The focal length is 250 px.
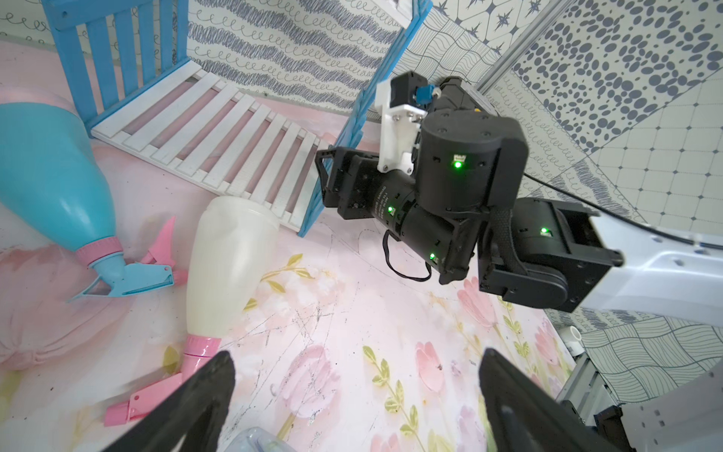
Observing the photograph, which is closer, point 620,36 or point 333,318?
point 333,318

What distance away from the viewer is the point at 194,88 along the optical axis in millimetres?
420

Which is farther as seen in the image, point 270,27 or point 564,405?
point 564,405

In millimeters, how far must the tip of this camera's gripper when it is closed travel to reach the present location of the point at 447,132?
141

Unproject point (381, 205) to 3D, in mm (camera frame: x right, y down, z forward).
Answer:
(25, -14, 263)

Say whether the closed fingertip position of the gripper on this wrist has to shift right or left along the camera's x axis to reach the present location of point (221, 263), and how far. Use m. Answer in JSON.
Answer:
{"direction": "left", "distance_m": 0.137}

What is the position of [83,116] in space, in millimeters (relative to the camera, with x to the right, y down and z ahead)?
(-318, -113, 294)

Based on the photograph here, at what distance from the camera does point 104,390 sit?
21.8 centimetres

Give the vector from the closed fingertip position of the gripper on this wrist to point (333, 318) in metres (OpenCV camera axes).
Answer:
(-0.032, 0.079, 0.261)

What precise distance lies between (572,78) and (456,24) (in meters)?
0.33

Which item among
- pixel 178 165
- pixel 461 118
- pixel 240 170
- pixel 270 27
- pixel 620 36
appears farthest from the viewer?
pixel 620 36

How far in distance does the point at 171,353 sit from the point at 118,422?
56 mm

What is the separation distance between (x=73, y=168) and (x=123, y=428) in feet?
0.70

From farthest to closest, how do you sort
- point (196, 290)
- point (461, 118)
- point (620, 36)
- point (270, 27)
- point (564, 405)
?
1. point (620, 36)
2. point (564, 405)
3. point (270, 27)
4. point (196, 290)
5. point (461, 118)

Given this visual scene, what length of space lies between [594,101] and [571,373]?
602 millimetres

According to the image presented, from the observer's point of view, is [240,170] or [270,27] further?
[270,27]

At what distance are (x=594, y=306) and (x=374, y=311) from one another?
26.3cm

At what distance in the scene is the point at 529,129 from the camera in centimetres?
72.1

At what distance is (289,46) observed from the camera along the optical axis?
0.49m

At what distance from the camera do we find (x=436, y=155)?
0.555 ft

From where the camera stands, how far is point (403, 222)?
24.2 centimetres

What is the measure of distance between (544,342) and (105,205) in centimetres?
81.0

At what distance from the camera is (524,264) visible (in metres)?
0.19

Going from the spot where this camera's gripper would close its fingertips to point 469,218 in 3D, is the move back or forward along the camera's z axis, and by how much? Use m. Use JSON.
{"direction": "forward", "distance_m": 0.097}

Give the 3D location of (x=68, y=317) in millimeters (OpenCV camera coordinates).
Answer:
(-260, 83, 228)

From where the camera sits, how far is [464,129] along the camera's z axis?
6.68 inches

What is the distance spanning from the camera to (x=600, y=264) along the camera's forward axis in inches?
6.94
